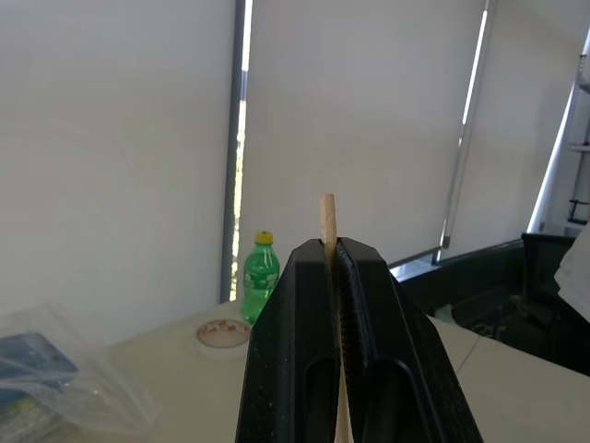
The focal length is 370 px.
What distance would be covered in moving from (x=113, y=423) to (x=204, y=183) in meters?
0.482

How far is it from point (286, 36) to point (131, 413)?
0.758 metres

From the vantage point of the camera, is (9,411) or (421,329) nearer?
(421,329)

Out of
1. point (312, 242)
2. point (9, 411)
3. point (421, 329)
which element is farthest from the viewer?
point (9, 411)

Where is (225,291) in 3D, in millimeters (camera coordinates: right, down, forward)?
(-161, 159, 833)

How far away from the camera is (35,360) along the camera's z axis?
16.08 inches

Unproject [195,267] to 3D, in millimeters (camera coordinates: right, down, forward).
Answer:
(-213, 97, 775)

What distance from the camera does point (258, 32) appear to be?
0.761 meters

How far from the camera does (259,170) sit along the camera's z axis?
834 mm

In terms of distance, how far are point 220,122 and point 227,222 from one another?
0.218 m

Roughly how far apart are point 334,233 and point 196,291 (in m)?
0.744

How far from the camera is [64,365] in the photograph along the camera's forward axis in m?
0.414

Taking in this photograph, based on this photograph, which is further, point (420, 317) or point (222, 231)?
point (222, 231)

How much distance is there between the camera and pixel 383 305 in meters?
0.066

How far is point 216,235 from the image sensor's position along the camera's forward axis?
0.796 metres

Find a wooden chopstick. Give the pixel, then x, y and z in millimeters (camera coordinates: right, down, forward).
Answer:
(328, 222), at (9, 0, 98)

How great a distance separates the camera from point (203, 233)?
2.540 ft

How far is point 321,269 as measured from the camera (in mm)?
75
